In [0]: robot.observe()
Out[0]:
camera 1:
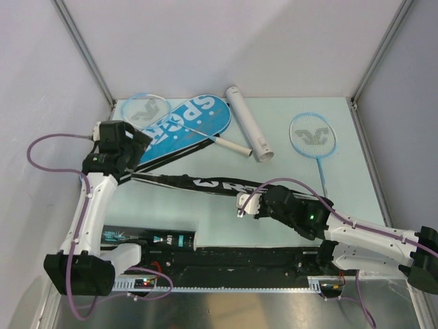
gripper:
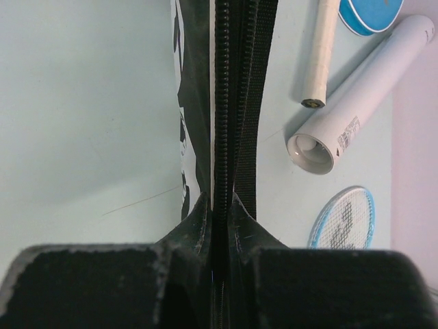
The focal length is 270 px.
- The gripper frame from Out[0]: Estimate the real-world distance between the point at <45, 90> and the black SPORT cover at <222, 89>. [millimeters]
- 159 millimetres
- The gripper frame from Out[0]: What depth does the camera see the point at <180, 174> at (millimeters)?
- 268 millimetres
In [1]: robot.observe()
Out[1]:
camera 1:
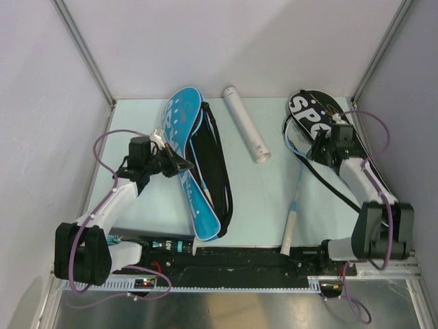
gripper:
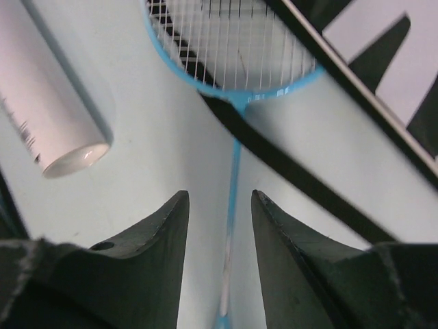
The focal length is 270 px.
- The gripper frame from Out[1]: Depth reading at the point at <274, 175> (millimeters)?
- 246 millimetres
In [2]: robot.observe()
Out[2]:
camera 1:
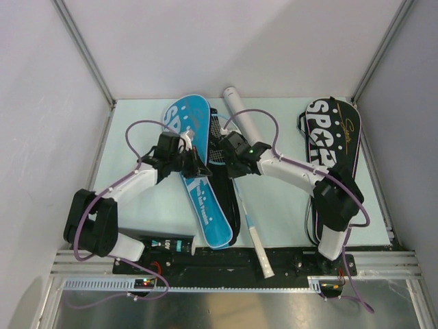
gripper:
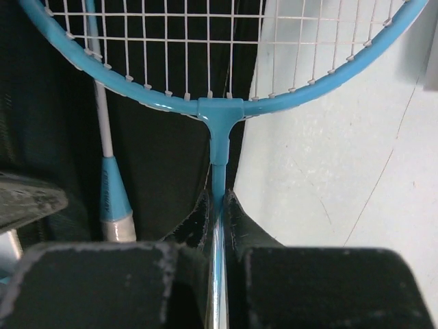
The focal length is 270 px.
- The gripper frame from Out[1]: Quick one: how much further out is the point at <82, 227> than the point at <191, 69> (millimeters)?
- 72 millimetres
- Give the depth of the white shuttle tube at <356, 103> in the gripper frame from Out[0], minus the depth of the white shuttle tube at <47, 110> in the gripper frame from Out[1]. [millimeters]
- 109 millimetres
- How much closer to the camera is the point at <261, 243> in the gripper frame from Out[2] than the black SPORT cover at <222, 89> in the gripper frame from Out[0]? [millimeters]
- 21 millimetres
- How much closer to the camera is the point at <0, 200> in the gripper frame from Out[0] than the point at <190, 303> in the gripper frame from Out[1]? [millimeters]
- 117 millimetres
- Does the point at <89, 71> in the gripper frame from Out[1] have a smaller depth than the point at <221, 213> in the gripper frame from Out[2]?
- no
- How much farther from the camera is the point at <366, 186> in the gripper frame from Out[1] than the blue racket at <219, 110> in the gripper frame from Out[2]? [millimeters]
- 101 millimetres
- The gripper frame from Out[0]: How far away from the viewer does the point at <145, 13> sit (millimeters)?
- 226 millimetres
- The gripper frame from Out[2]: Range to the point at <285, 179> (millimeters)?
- 233 millimetres
